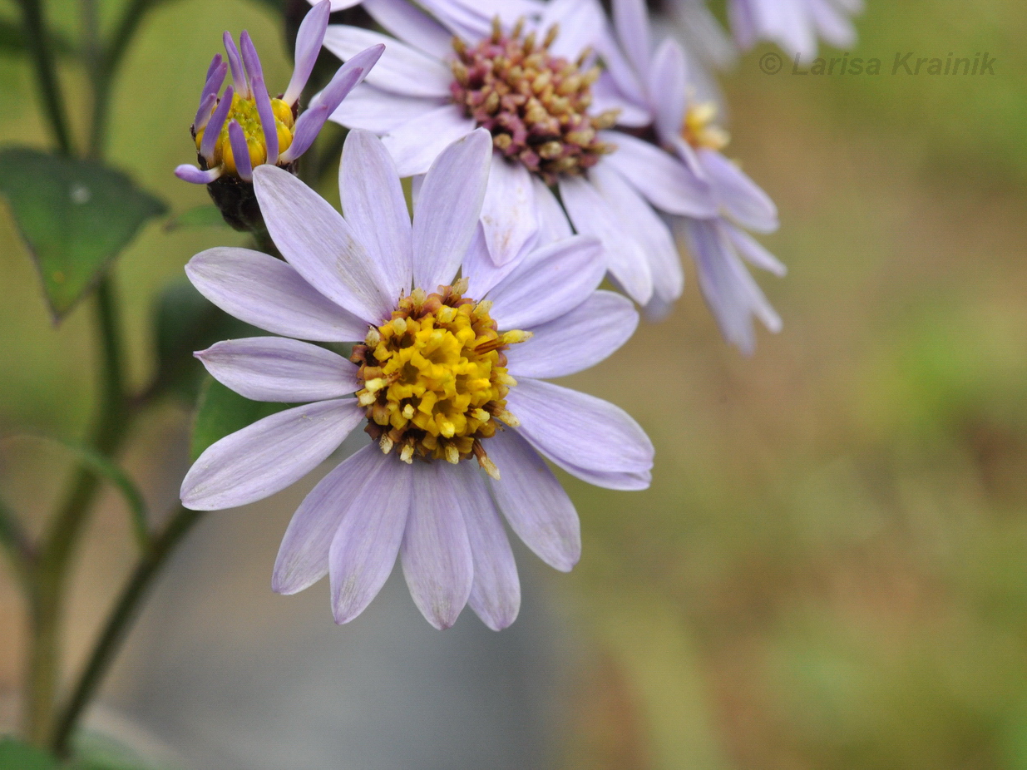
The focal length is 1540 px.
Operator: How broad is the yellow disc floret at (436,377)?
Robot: 12 mm.
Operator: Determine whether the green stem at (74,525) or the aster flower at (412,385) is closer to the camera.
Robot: The aster flower.
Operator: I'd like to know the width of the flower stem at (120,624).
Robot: 2 mm.
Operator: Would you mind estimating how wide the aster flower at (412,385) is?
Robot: 35 mm.
